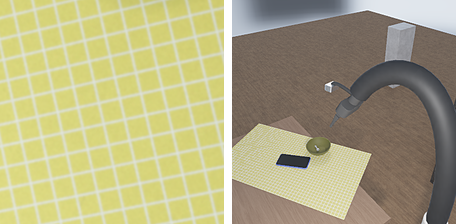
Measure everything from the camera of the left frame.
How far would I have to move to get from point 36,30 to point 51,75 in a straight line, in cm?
It's about 3.3cm.
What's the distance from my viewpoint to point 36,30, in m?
Approximately 0.423m.
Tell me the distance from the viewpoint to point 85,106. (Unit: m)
0.425m or so.
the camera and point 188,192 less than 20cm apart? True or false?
False.
